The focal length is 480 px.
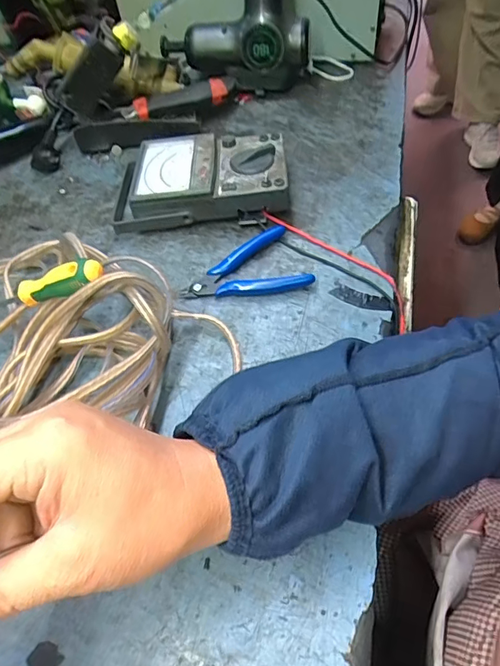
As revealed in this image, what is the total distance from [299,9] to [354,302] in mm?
480

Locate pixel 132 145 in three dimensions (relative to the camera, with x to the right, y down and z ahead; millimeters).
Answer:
(-156, -248, 635)

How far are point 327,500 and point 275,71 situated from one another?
61.6cm

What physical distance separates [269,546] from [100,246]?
383 mm

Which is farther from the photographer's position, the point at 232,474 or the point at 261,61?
the point at 261,61

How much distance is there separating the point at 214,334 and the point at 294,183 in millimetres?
223

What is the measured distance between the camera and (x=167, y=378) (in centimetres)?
40.6

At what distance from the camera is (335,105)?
67.8cm

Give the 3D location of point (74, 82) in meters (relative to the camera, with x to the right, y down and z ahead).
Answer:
(-0.212, -0.303, 0.579)

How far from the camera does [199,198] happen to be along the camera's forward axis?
0.490 meters

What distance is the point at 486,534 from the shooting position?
1.620ft

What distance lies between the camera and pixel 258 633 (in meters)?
0.291

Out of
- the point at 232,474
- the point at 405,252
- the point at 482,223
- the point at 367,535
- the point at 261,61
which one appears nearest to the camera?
the point at 232,474

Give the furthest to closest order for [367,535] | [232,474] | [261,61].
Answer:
[261,61]
[367,535]
[232,474]

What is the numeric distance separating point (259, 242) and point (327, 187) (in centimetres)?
12.7

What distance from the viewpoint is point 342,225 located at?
49.9 centimetres

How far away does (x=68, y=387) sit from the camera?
1.339 ft

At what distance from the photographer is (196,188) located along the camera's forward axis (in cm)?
48.4

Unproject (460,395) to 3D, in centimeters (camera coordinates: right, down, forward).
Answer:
(13.0, 3.8, 29.5)

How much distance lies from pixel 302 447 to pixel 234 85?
586 mm

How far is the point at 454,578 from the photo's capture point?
0.463 meters

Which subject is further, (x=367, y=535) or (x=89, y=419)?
(x=367, y=535)

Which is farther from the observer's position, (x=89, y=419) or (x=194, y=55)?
(x=194, y=55)
